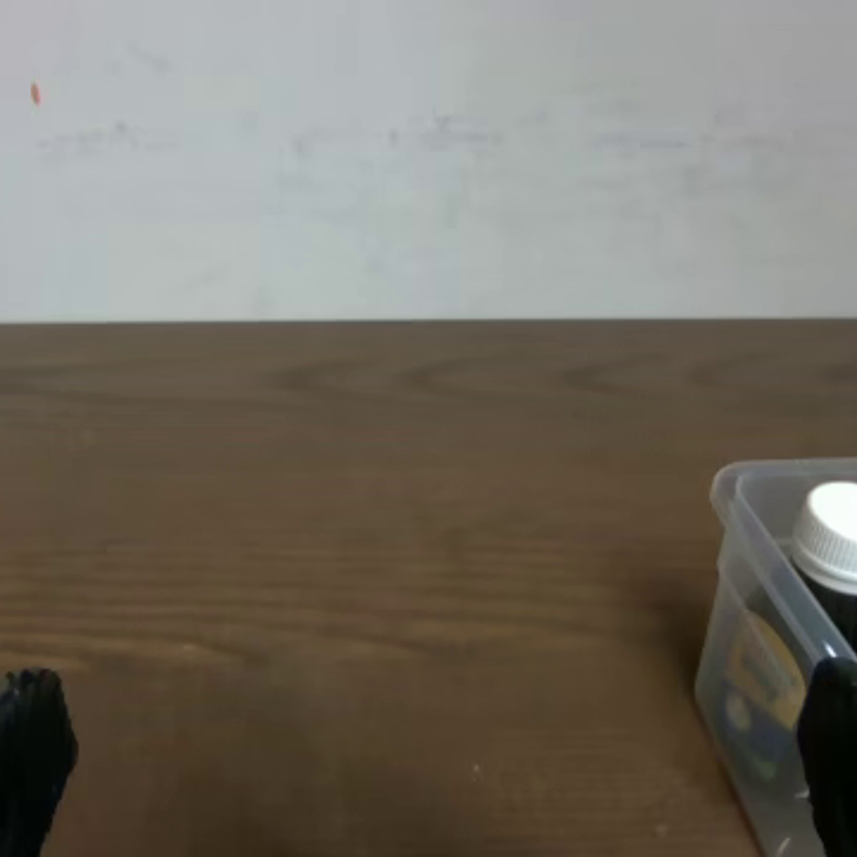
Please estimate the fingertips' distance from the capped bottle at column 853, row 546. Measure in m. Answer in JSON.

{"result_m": 0.178}

